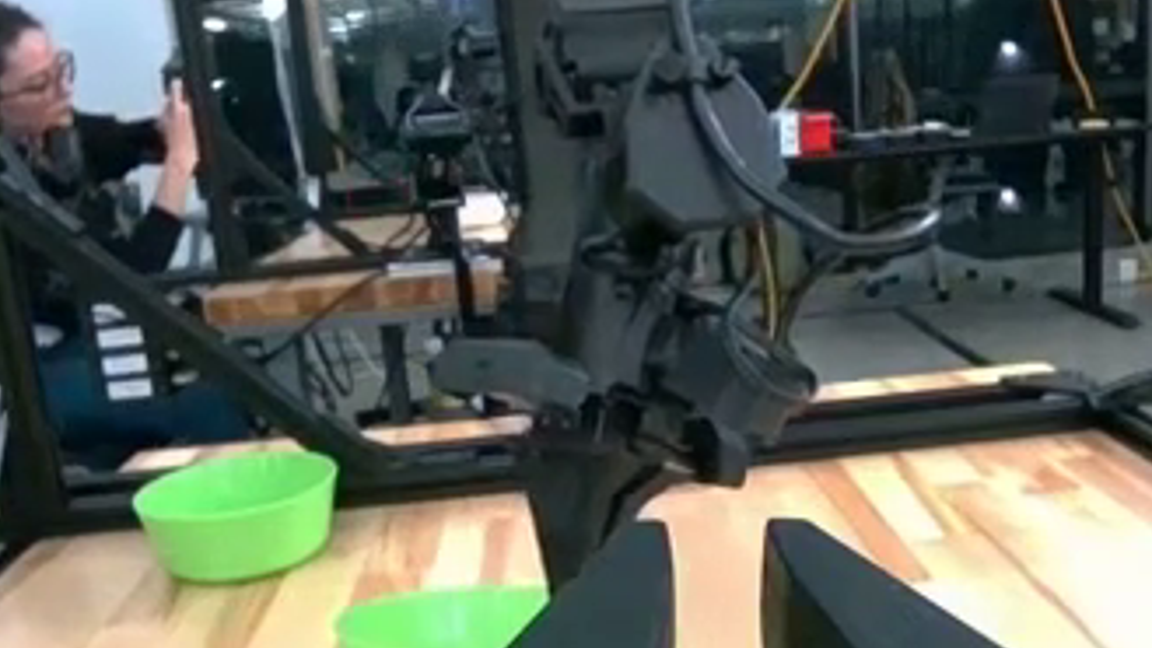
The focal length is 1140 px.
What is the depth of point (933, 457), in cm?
77.4
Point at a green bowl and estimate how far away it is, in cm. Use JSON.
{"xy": [225, 520], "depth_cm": 64.2}
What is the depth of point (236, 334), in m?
1.689
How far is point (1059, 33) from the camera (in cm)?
430.2
